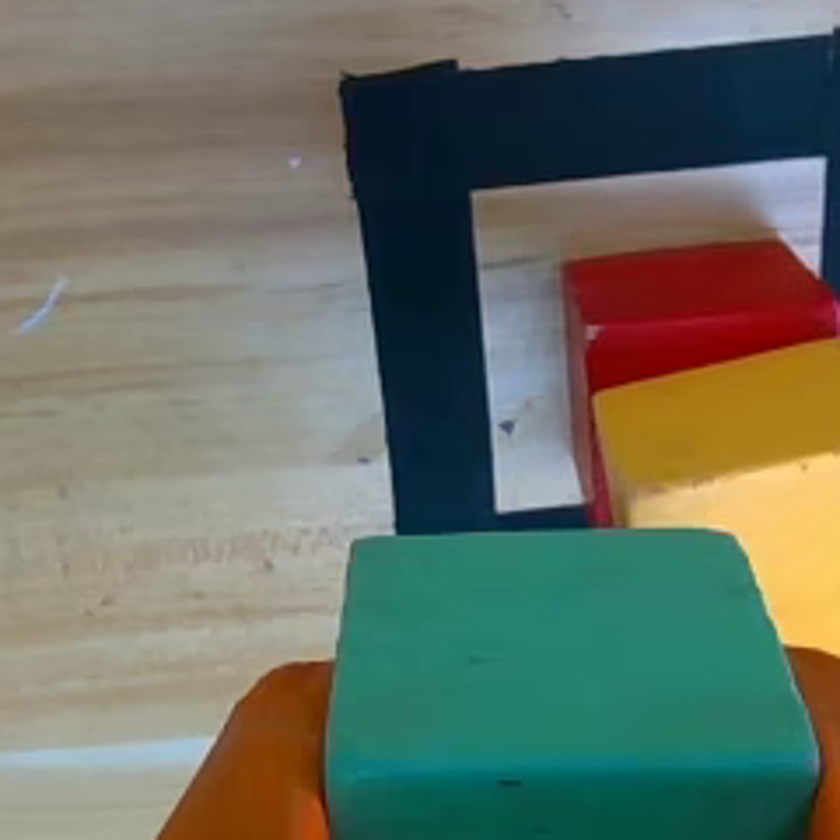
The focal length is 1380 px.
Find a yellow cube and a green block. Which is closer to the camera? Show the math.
Yellow cube: at (785, 446), depth ≈ 18.6 cm
Green block: at (575, 750), depth ≈ 11.4 cm
Depths: 11.4 < 18.6
Closer to the camera: green block
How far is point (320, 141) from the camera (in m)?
0.24
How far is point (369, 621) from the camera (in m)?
0.13
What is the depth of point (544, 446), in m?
0.27
